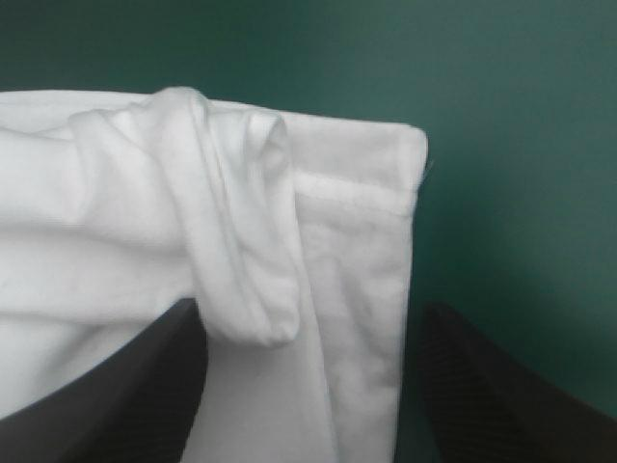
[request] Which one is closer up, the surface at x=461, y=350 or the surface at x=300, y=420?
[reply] surface at x=461, y=350
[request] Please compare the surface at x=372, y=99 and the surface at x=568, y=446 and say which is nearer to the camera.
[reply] surface at x=568, y=446
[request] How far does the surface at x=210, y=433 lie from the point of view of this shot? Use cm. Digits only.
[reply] 14.0
